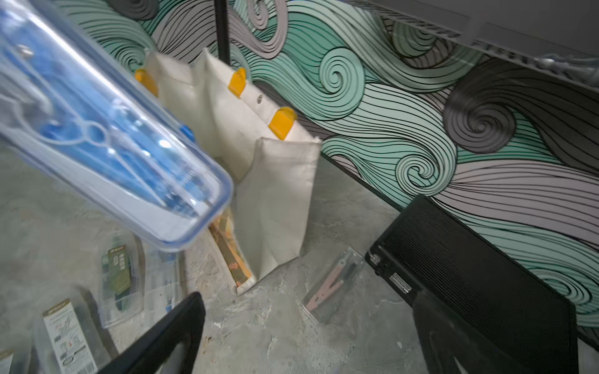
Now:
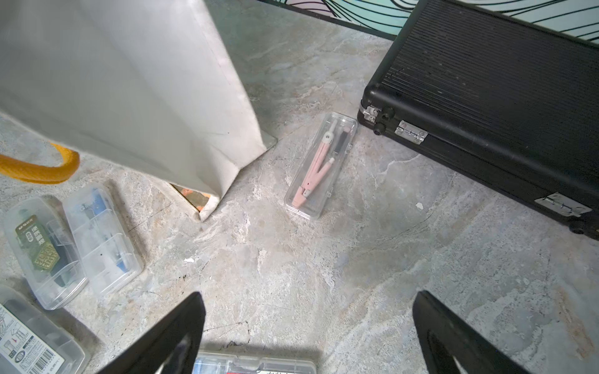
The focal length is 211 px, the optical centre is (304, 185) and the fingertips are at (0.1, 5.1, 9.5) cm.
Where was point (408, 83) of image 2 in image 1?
[402, 249]
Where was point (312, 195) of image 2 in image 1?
[322, 304]
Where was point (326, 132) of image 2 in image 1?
[341, 259]
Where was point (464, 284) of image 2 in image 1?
out of view
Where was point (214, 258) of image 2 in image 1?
[236, 330]
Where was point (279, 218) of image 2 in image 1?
[293, 314]
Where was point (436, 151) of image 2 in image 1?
[416, 303]
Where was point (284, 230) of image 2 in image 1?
[294, 326]
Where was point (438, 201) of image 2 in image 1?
[414, 346]
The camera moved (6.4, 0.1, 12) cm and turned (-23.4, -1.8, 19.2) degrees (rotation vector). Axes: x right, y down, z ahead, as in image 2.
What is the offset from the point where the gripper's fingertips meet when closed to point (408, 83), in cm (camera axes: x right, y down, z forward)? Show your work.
Same point in image 1: (402, 249)
Lens distortion: small, but non-square pixels can throw off triangulation
Depth ≈ 24.8 cm
Right of the camera ≈ 12.2 cm
Down from the camera ≈ -11.2 cm
Offset = (right, down, depth) - fingertips = (12.2, -11.2, 24.8) - (0.1, 5.1, 9.5) = (12.1, -16.3, 15.3) cm
Would the fingertips close on that exact spot? no
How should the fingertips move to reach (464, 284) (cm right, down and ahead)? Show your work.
Same point in image 1: out of view, so can't triangulate
Depth ≈ 22.6 cm
Right of the camera ≈ 17.1 cm
Down from the camera ≈ 9.9 cm
Offset = (right, down, depth) - fingertips = (17.1, 9.9, 22.6) - (0.1, 5.1, 9.5) = (17.0, 4.8, 13.1) cm
Would the fingertips close on that exact spot? no
